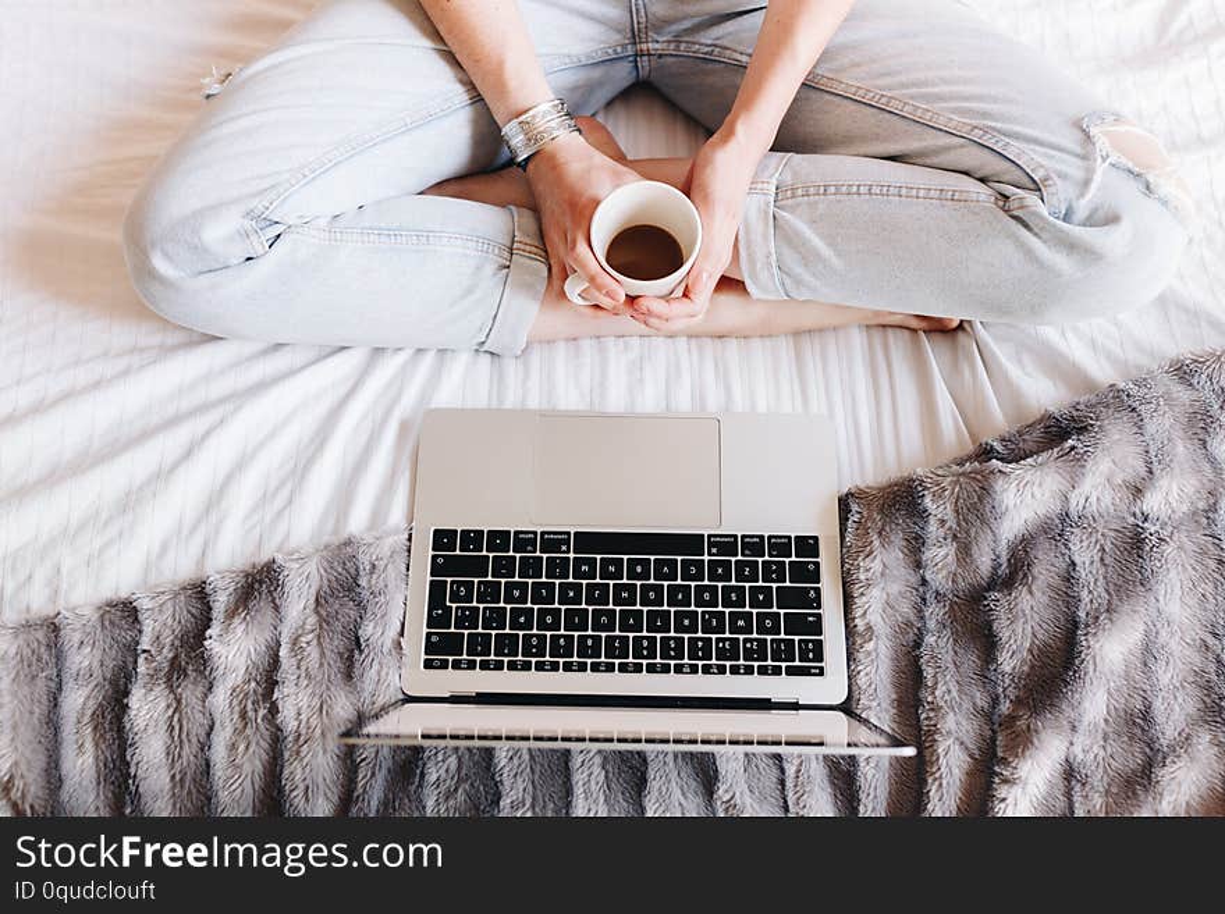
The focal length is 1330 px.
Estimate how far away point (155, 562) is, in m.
0.986
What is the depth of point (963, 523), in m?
0.960
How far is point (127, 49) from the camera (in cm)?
115.5
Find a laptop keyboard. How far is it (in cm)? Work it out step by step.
Location: (624, 603)
Endpoints: (429, 597), (819, 608)
Size in pixels = √((819 − 429)² + (608 − 597)²) = 390 px
True size ≈ 27.9 cm
Distance from the camera = focal length × true size / size in pixels = 1330 × 27.9 / 390 = 95.1 cm
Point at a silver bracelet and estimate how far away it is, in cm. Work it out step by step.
Location: (538, 130)
Endpoints: (507, 148), (568, 109)
Size in pixels = √((568 − 507)² + (148 − 109)²) = 72 px
True size ≈ 5.4 cm
Distance from the camera = focal length × true size / size in pixels = 1330 × 5.4 / 72 = 99.8 cm
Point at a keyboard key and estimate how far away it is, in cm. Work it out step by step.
Location: (638, 543)
Endpoints: (574, 543), (703, 544)
Size in pixels = √((703 − 574)² + (544 − 543)²) = 129 px
True size ≈ 9.4 cm
Distance from the camera = focal length × true size / size in pixels = 1330 × 9.4 / 129 = 96.9 cm
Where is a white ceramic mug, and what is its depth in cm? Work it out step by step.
Location: (642, 213)
Endpoints: (571, 301), (686, 196)
Size in pixels = √((686 − 571)² + (301 − 196)²) = 156 px
True size ≈ 10.6 cm
Distance from the camera = focal length × true size / size in pixels = 1330 × 10.6 / 156 = 90.4 cm
